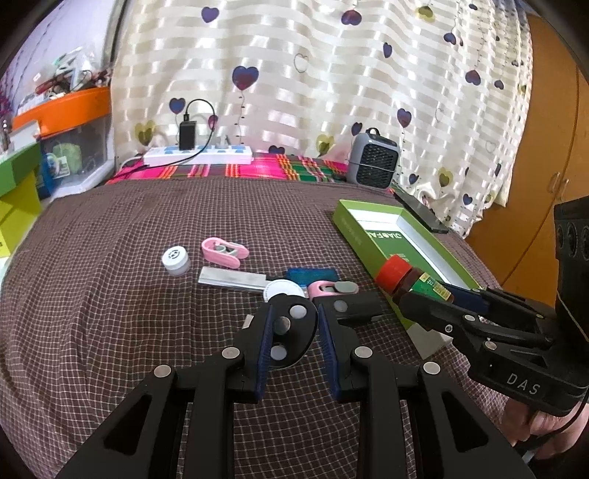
Input: Estimate the distance from the camera to the point at column 487, row 207.
Options: 735 millimeters | 1245 millimeters
Output: 735 millimeters
Input: Tell me if the point at column 459, row 322 is beyond 200 millimeters from the camera.
Options: No | Yes
Output: No
Input: How far do you reckon the point at column 363, row 394 is from the point at column 412, row 263?
Options: 284 millimeters | 2556 millimeters | 1229 millimeters | 591 millimeters
Output: 284 millimeters
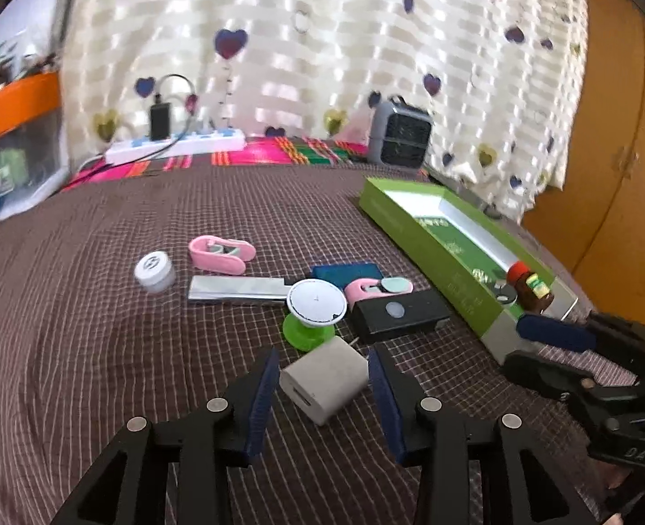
Input: Estimate the distance from the camera to the point at column 362, row 181.
Options: 230 millimeters | 400 millimeters
Output: 400 millimeters
Input: Tell me if the point at column 264, row 221 is beyond 120 millimeters from the camera.
Options: Yes | No
Output: Yes
Input: How far do you reckon the point at column 495, row 93 is from the point at column 456, row 374?
Options: 820 millimeters | 227 millimeters | 119 millimeters | 431 millimeters
Output: 820 millimeters
